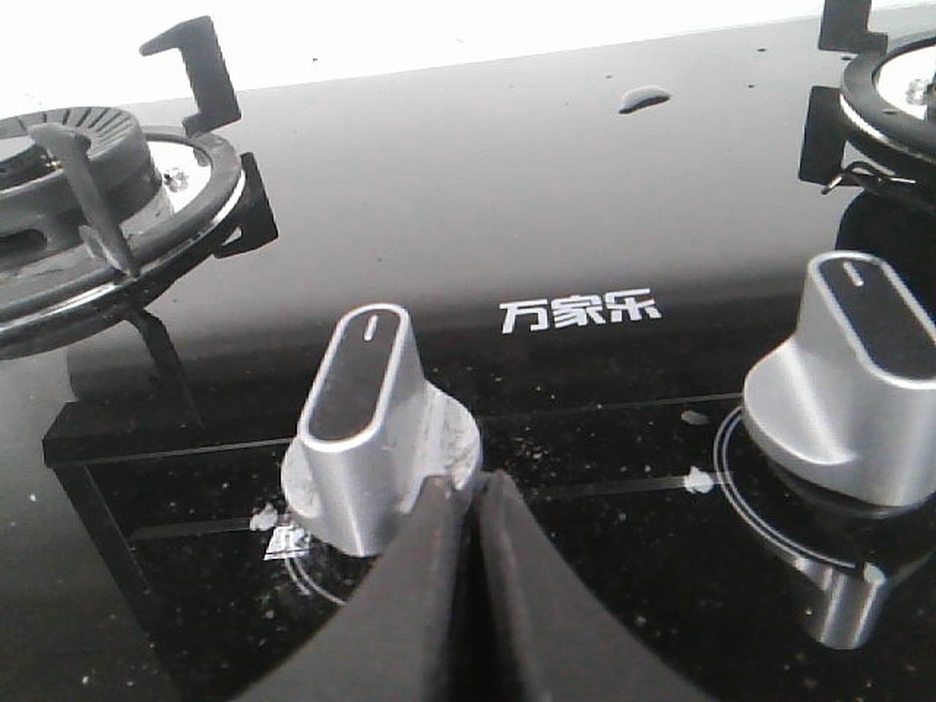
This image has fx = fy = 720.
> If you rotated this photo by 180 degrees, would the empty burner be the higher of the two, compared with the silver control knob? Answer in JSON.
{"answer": "no"}
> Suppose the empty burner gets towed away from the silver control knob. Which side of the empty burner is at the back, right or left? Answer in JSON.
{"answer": "right"}
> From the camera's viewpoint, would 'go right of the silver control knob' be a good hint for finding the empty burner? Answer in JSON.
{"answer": "no"}
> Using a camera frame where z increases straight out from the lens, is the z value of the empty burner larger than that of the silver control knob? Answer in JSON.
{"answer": "yes"}
